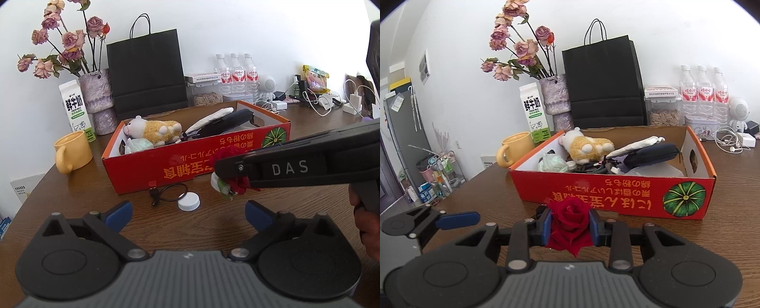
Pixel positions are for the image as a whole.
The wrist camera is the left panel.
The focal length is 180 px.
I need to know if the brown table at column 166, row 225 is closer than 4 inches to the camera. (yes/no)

no

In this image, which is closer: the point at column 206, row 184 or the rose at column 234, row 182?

That's the rose at column 234, row 182.

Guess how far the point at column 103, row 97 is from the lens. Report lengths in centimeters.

Roughly 53.8 centimeters.

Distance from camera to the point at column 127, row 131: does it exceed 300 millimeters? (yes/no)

yes

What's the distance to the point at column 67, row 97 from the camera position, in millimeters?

Close to 459 millimeters.

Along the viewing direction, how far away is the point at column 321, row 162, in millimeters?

Depth: 74 millimeters.

